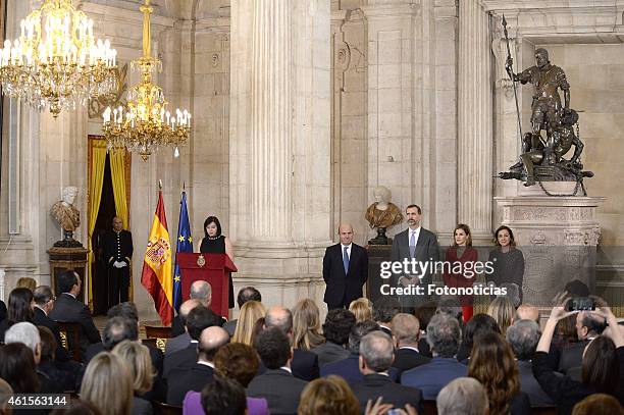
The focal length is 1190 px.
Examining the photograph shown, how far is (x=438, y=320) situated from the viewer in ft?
20.3

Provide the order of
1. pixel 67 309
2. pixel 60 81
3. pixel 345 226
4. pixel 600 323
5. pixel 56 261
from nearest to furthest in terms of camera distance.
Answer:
pixel 600 323
pixel 67 309
pixel 345 226
pixel 60 81
pixel 56 261

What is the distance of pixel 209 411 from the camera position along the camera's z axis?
462cm

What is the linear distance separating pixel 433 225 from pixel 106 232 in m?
4.77

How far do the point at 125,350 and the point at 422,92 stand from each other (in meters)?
12.0

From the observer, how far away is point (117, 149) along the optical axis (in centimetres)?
1730

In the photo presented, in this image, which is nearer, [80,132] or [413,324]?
[413,324]

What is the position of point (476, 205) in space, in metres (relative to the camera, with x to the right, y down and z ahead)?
(2.28, -0.03, 16.53)

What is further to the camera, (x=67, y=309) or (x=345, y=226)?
(x=345, y=226)

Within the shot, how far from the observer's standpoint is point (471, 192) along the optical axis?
54.4 ft

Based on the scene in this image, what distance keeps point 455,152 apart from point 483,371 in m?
12.0

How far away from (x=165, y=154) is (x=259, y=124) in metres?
7.14

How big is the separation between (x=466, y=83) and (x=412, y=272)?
727 centimetres

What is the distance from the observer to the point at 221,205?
62.0 feet

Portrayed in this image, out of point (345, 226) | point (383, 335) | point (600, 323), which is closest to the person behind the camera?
point (383, 335)

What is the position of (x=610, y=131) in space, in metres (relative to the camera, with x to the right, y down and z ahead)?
(4.18, -1.07, 16.70)

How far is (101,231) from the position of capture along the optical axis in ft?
57.8

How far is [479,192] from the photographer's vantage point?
54.2ft

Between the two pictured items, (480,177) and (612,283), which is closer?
(612,283)

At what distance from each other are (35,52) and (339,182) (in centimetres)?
637

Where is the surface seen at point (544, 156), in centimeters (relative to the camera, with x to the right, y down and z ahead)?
(252, -55, 1291)

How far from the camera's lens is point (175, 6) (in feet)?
61.8

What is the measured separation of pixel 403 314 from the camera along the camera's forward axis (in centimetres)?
669
